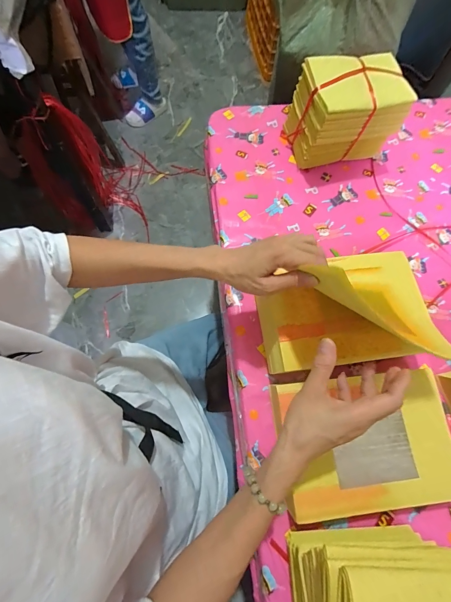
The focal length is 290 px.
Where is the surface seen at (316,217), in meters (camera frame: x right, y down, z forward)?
(0.170, -0.155, 0.544)

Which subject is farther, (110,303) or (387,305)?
(110,303)

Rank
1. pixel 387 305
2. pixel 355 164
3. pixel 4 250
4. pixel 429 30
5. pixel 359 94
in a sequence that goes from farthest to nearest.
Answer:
pixel 429 30
pixel 355 164
pixel 359 94
pixel 387 305
pixel 4 250

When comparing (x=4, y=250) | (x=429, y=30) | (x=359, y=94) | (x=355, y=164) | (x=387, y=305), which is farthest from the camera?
(x=429, y=30)

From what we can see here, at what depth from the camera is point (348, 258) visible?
17.42 inches

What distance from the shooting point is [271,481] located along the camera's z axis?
28.4 cm

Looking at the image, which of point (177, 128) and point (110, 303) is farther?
point (177, 128)

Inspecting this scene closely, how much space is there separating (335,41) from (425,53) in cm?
72.2

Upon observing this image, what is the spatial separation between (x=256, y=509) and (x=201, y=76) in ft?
6.423

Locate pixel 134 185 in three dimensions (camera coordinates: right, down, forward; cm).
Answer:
(-43.6, -55.3, 139.8)

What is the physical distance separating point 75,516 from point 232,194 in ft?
1.665

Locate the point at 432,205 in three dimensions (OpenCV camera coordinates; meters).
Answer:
(0.403, -0.186, 0.569)

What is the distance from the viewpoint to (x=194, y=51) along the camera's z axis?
64.67 inches

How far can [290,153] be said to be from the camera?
1.924ft

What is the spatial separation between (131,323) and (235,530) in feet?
3.384

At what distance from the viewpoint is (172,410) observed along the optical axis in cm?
52.3

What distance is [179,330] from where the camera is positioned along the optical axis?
2.332 ft

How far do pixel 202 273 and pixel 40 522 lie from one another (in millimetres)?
254

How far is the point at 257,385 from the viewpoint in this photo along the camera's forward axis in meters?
0.446

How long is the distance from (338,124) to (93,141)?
925 mm

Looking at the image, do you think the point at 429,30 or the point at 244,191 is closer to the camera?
the point at 244,191

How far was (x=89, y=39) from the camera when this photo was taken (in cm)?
122.1

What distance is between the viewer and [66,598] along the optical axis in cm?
18.1
